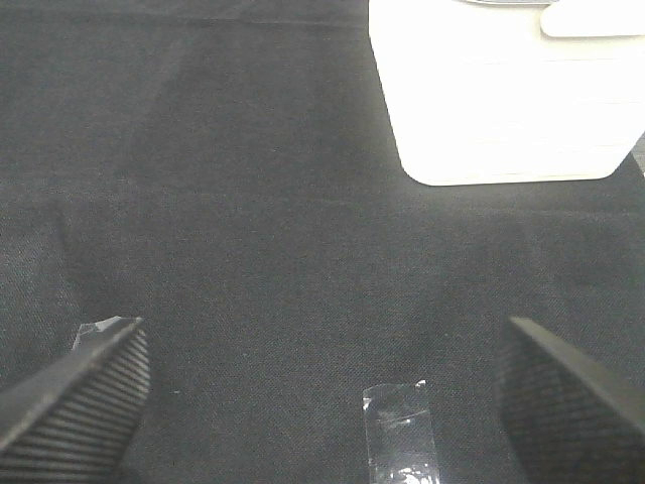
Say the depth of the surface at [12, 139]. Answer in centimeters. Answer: 49.9
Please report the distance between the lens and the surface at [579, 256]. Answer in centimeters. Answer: 41.5
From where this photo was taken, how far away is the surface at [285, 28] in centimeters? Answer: 62.0
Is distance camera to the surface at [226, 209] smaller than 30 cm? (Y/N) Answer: N
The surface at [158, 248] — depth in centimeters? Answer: 42.0
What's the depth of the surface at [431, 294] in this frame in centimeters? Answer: 39.4
